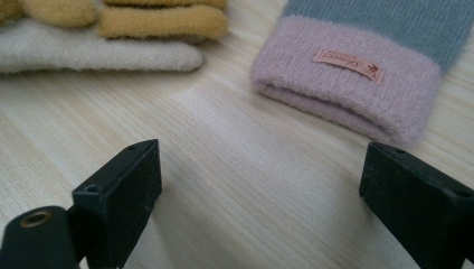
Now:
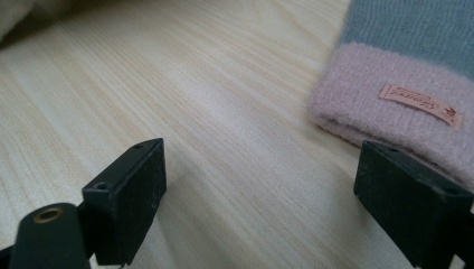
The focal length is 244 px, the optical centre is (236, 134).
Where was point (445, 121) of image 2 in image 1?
[367, 76]
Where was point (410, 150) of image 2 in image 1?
[339, 105]
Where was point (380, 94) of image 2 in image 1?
[313, 58]
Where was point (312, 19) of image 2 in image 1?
out of view
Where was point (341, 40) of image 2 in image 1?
[283, 15]
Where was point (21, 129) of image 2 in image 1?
out of view
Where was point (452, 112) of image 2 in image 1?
[374, 68]
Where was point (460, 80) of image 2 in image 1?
[383, 41]
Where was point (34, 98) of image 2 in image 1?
out of view
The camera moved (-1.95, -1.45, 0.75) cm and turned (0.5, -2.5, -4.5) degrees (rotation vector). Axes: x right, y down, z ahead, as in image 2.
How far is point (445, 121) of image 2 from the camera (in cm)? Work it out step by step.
Same point in image 1: (367, 76)
Lens distortion: small
Without the rotation = (367, 76) rotated by (-0.5, 2.5, 4.5) degrees = (385, 88)
Parallax in x = 385 - 445 = -60 px
Pixels from centre = 385 - 236 = 149 px
Depth = (focal length × move right - pixels from centre × move ahead) / parallax = (244 × (-1.95) - 149 × 0.75) / (-60) = (-475.8 - 111.75) / (-60) = -587.55 / (-60) = 9.8 cm
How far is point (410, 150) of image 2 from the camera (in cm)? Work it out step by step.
Same point in image 1: (339, 105)
Lens distortion: small
Without the rotation = (339, 105) rotated by (-0.5, 2.5, 4.5) degrees = (354, 115)
Parallax in x = 354 - 410 = -56 px
Pixels from centre = 354 - 236 = 118 px
Depth = (focal length × move right - pixels from centre × move ahead) / parallax = (244 × (-1.95) - 118 × 0.75) / (-56) = (-475.8 - 88.5) / (-56) = -564.3 / (-56) = 10.1 cm
